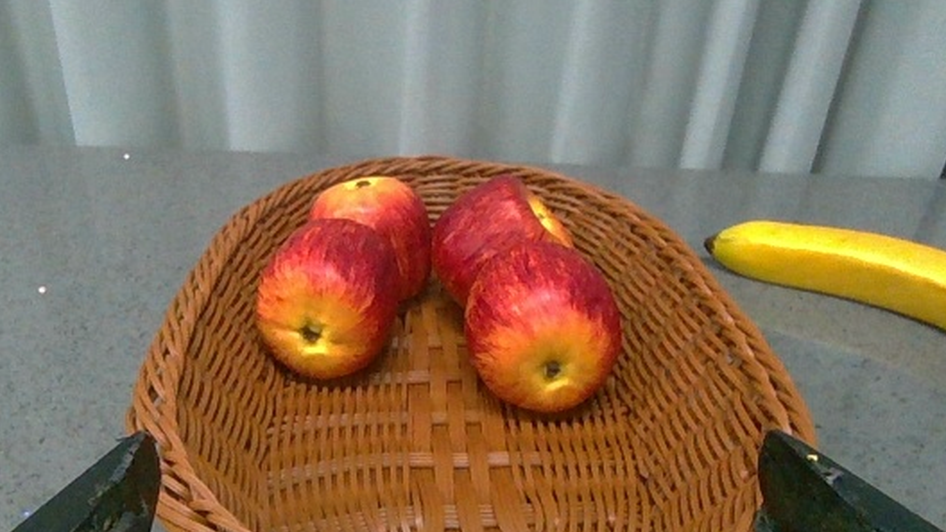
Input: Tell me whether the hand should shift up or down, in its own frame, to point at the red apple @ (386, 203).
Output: down
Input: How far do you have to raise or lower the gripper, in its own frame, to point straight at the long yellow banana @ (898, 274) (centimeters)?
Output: down: 12.7
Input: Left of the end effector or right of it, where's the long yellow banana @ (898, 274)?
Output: right
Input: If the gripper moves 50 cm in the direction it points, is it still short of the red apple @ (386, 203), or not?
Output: No.
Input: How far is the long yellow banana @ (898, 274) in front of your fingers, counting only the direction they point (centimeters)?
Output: 28.4
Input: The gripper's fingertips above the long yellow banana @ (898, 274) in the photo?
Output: No.
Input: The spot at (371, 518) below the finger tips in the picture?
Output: Yes.
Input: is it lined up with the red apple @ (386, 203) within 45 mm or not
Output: No.
